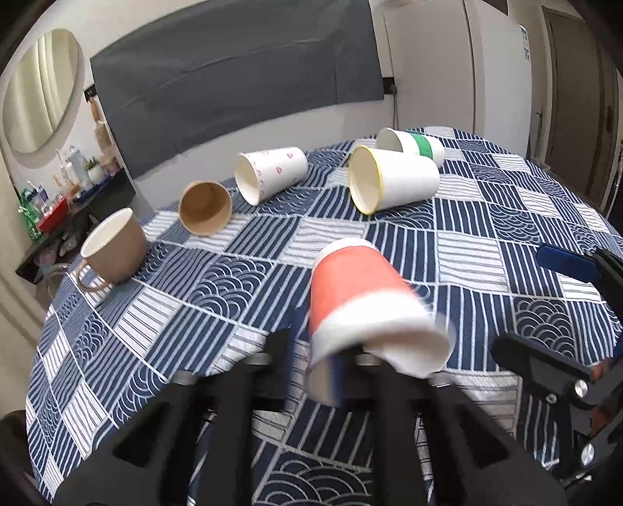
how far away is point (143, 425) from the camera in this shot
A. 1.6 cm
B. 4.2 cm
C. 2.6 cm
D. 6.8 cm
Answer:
B
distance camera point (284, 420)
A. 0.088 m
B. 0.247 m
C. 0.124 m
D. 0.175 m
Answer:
C
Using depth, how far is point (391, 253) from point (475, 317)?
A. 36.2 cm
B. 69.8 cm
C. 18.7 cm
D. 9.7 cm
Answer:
D
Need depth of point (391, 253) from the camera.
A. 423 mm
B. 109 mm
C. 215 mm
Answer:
C
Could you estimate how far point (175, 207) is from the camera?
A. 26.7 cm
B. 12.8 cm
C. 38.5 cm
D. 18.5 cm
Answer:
C
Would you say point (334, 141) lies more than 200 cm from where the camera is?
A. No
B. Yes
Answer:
A
